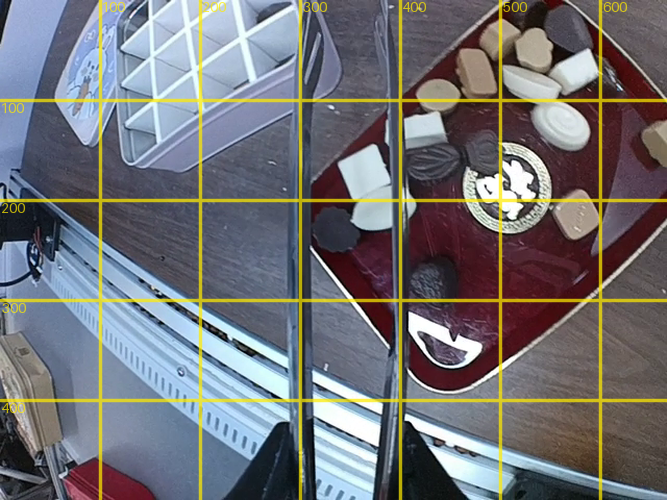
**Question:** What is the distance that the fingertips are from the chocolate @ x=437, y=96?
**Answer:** 7.4 inches

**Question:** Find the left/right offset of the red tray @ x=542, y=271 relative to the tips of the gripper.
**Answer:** 4.9 inches right

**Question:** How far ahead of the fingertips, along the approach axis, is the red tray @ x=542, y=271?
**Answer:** 4.3 inches

